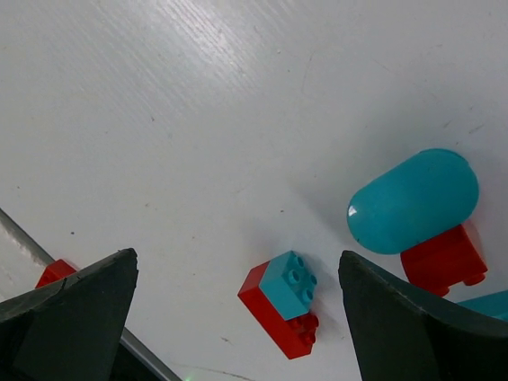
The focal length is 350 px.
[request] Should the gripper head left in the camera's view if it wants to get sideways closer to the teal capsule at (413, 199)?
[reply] no
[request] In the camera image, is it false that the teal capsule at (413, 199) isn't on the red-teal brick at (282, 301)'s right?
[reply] yes
